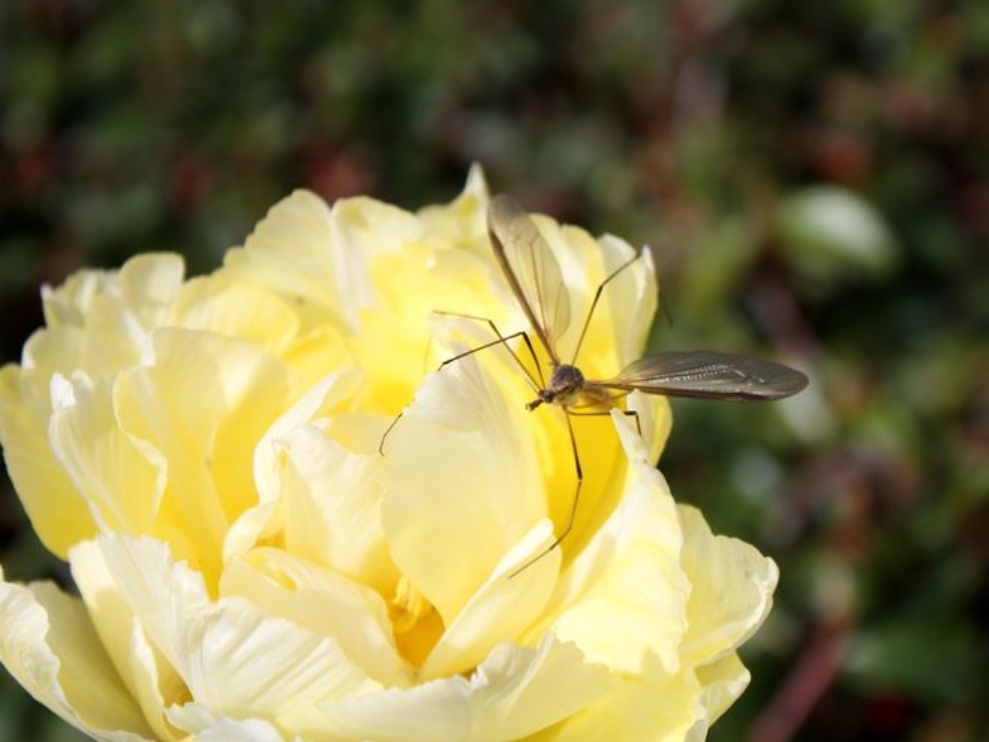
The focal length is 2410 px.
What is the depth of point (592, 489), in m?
0.245
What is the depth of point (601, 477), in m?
0.244
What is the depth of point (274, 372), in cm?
24.4
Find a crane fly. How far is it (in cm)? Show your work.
Position in the image: (610, 391)
Edges: (490, 245), (784, 397)
Span in pixels = √((784 − 490)² + (397 − 245)²) = 331 px
Actual span ≈ 3.3 cm
Distance = focal length × actual span ÷ span in pixels = 2410 × 3.3 ÷ 331 = 24.0 cm
